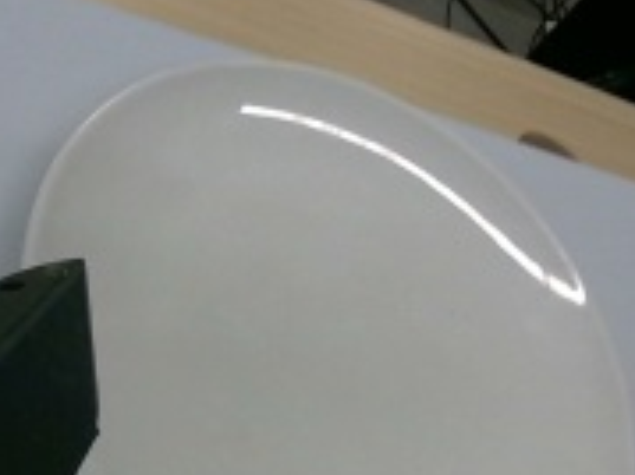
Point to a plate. 335,370
